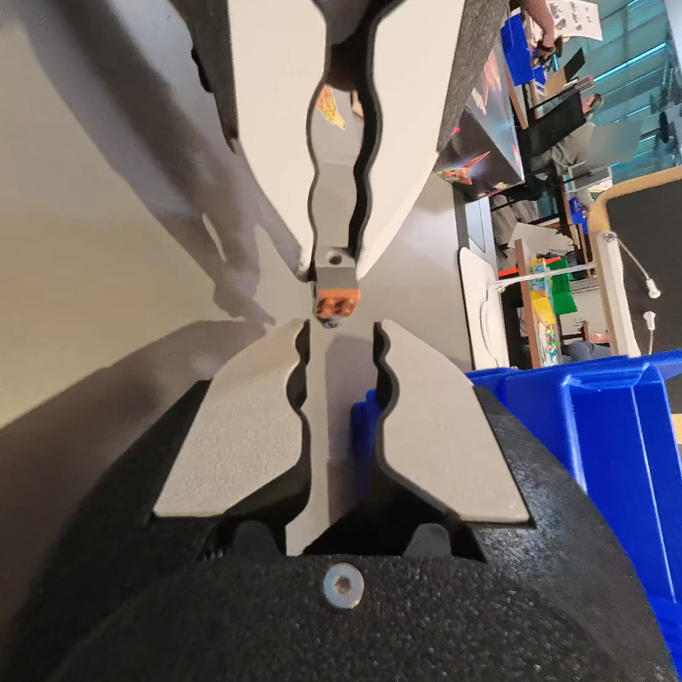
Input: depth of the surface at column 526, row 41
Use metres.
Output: 2.148 metres
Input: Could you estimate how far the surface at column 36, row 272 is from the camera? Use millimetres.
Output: 118 millimetres
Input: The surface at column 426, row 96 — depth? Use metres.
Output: 0.112 metres
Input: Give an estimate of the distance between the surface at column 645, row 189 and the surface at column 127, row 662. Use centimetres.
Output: 62.7 centimetres
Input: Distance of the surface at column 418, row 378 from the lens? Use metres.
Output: 0.097 metres
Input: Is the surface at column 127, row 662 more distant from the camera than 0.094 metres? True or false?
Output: False
